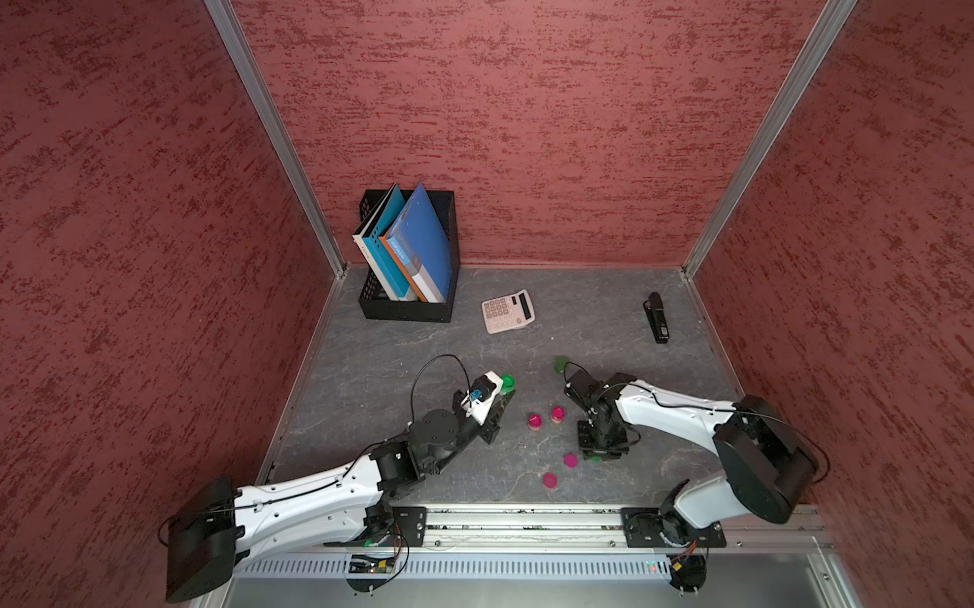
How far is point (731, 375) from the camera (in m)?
1.035
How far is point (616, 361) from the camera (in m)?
1.010
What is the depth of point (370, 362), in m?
1.005
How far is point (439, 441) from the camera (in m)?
0.539
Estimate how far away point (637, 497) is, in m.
0.801
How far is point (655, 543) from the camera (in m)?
0.734
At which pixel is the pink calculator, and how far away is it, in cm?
(515, 310), 108.7 cm
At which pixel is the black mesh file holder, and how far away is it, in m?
(375, 297), 1.137 m
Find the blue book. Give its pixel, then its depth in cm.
(421, 241), 106.3 cm
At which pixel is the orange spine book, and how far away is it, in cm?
(384, 239), 87.8 cm
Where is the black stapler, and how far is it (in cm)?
(653, 307), 109.7 cm
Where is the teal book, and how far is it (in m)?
(393, 203), 0.964 m
